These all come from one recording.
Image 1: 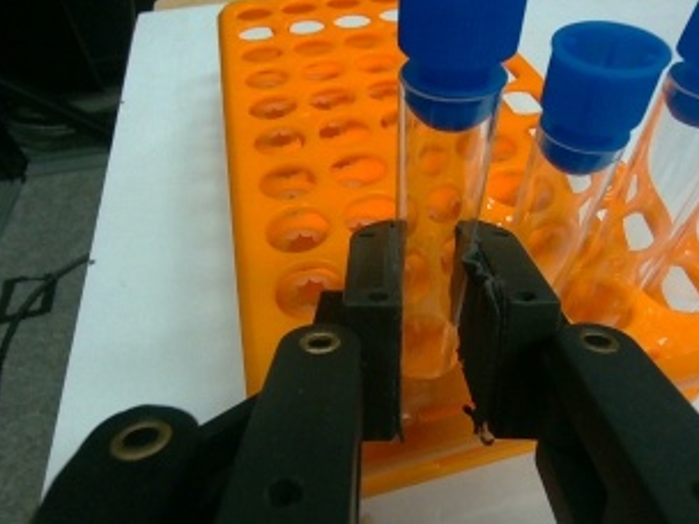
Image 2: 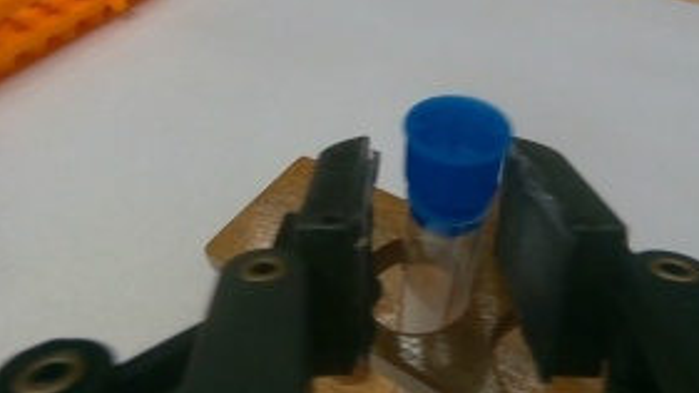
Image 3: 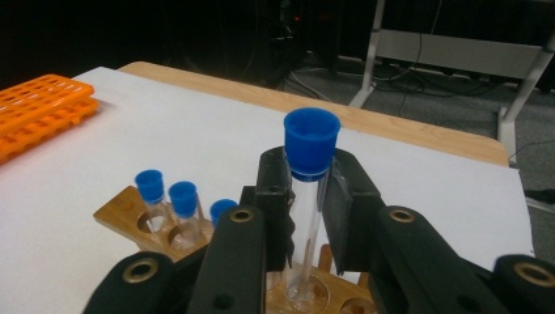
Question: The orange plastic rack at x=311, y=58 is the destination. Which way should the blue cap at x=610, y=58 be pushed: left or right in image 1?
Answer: left

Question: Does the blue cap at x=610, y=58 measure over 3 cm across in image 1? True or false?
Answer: false

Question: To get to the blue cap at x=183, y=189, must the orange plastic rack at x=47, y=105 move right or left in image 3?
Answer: right

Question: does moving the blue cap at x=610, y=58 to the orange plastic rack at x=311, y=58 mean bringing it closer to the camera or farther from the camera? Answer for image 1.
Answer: farther

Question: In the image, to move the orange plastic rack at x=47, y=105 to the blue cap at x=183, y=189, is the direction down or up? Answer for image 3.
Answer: down

